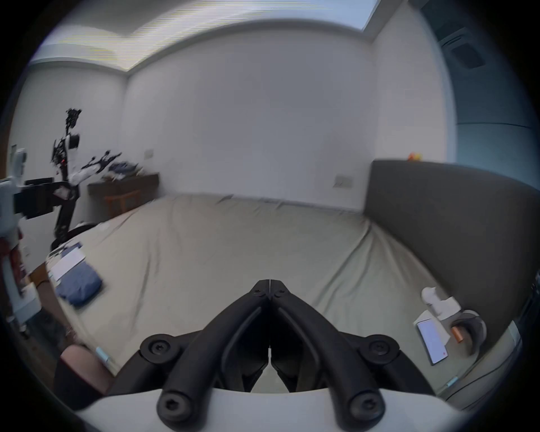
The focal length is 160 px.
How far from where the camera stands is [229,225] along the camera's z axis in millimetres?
891

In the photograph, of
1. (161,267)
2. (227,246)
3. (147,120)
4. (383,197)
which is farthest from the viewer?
(147,120)

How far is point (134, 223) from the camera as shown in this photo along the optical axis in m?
0.799

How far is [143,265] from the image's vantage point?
46.9 cm

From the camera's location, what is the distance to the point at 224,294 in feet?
1.396

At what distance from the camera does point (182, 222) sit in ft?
2.909

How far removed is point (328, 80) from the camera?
3.424 ft

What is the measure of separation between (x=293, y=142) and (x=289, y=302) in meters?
1.420

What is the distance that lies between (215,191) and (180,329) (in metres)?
1.399

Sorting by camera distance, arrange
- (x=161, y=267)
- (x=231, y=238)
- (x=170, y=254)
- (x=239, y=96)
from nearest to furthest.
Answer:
1. (x=161, y=267)
2. (x=170, y=254)
3. (x=231, y=238)
4. (x=239, y=96)

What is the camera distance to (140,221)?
32.70 inches

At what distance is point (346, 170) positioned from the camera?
1.307 metres

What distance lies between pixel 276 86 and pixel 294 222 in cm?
123.0

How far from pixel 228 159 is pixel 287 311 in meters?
1.527

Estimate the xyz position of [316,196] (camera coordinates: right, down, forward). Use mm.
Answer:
(431, -182, 1427)

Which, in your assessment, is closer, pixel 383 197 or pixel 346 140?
pixel 383 197

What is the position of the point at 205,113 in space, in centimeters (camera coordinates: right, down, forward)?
(-64.0, -102.1, 129.1)

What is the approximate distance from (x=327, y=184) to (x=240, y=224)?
89.8 centimetres

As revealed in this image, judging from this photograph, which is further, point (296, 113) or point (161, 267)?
point (296, 113)

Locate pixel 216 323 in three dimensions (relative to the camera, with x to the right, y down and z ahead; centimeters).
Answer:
(-2.4, 4.9, 6.0)

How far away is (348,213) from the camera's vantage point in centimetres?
130.7

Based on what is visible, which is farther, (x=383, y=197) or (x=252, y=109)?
(x=252, y=109)

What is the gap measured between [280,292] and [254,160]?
1428mm
